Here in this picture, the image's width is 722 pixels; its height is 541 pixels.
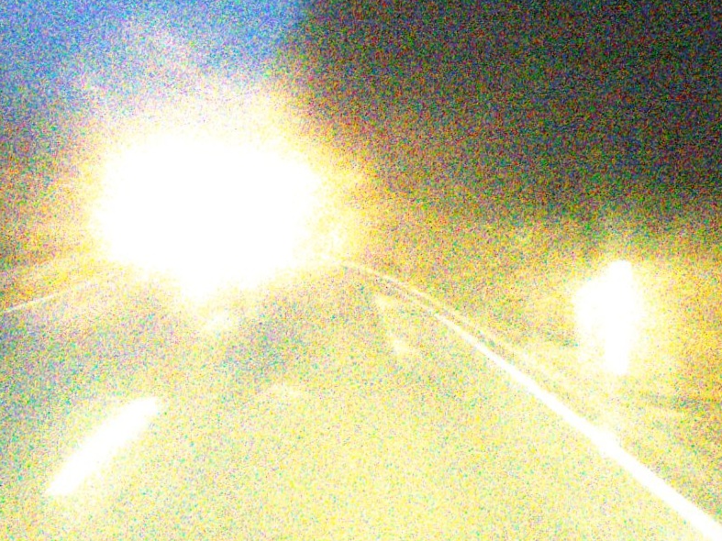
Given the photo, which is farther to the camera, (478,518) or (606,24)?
(606,24)

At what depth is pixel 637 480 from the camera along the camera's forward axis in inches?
345

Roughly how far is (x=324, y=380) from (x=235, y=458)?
4.47 meters

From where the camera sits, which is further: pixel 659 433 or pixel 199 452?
pixel 659 433

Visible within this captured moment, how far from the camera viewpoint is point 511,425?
11.0 m

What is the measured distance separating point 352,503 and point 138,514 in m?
1.13

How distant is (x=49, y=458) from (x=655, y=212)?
1770 centimetres

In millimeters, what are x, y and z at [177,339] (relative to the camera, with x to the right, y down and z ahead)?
(-2164, 773, 17496)

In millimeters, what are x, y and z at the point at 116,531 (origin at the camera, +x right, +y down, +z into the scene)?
(-1196, 1216, 7323)

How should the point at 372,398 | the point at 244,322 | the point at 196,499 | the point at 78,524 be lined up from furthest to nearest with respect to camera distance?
the point at 244,322
the point at 372,398
the point at 196,499
the point at 78,524

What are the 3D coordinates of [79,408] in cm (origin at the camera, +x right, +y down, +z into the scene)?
(-216, 101, 1142)

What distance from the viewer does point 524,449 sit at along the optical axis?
9.74 metres

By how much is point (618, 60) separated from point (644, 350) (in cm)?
1427

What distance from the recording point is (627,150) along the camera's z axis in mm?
27460

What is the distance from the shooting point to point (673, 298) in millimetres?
19302

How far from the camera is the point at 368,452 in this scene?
977 cm

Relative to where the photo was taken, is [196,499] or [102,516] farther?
[196,499]

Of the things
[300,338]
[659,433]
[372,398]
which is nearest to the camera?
[659,433]

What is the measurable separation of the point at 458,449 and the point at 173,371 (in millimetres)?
5275

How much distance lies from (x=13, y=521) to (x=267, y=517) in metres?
1.25

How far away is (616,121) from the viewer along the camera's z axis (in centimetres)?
2971

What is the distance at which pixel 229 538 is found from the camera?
7054 mm

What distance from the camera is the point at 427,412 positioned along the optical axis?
11755 mm
